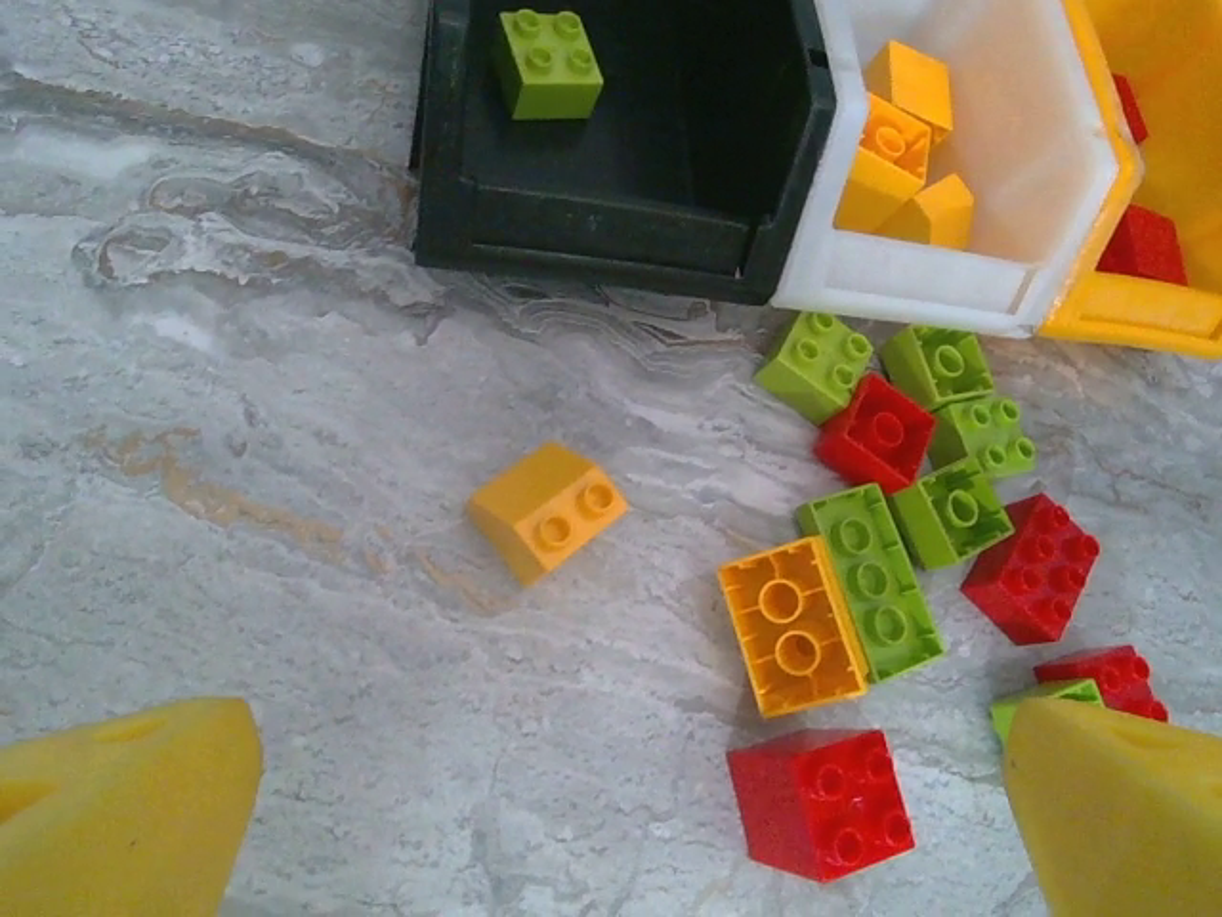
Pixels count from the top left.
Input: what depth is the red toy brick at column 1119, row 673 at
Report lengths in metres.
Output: 0.265
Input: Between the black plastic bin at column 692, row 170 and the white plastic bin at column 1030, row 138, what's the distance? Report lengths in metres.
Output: 0.134
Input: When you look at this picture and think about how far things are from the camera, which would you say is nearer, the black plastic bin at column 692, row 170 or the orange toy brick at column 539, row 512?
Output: orange toy brick
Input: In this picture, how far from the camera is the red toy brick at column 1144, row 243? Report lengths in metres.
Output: 0.337
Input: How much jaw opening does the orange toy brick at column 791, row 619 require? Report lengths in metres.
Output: 0.034
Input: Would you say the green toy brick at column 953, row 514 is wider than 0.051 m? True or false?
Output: False
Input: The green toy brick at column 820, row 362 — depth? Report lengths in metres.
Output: 0.270
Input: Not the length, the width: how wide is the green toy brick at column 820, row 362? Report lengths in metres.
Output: 0.031
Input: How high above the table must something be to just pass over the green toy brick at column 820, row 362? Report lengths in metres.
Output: 0.023
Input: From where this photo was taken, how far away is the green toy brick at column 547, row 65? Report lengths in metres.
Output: 0.264
